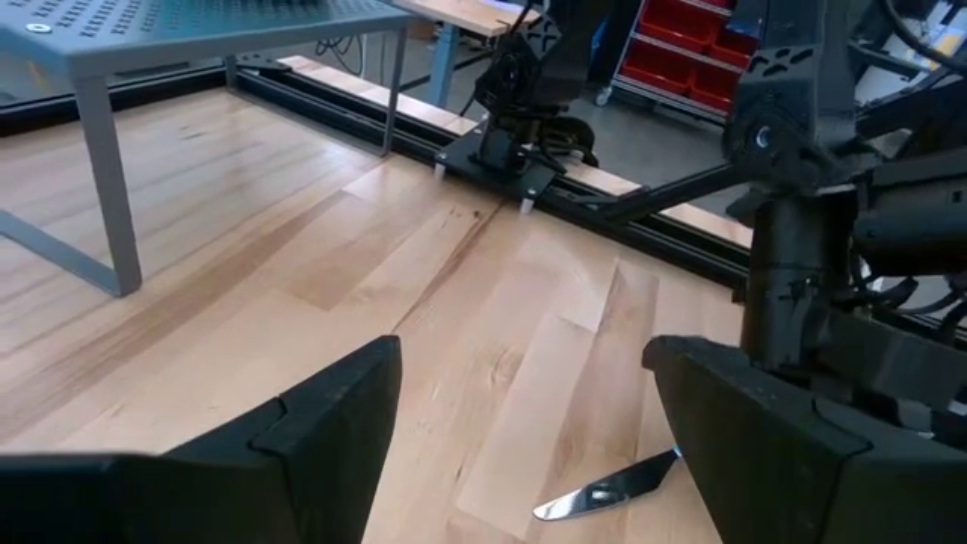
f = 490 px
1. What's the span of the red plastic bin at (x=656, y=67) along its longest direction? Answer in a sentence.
It's 534 millimeters long.
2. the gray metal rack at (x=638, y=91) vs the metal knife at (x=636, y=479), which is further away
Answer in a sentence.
I think the gray metal rack.
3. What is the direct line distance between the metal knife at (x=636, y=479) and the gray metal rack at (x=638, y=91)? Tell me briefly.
About 4018 millimeters apart.
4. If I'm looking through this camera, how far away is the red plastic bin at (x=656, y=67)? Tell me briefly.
3779 millimeters from the camera.
